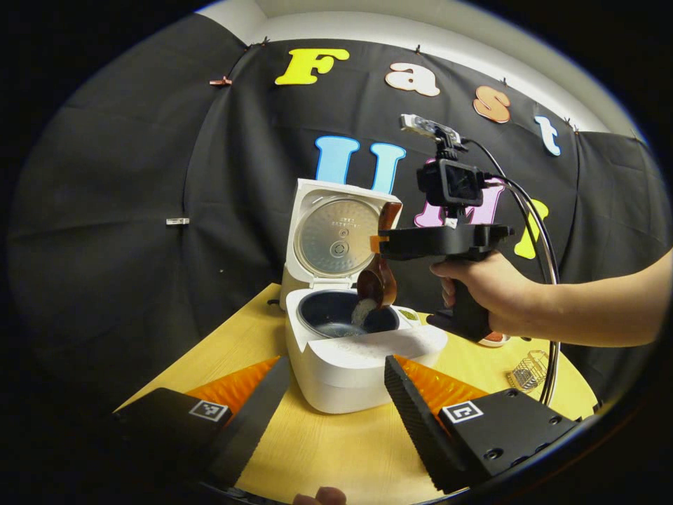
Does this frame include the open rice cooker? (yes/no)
yes
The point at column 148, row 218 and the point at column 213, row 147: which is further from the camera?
point at column 213, row 147
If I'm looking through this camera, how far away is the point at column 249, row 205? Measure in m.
0.776
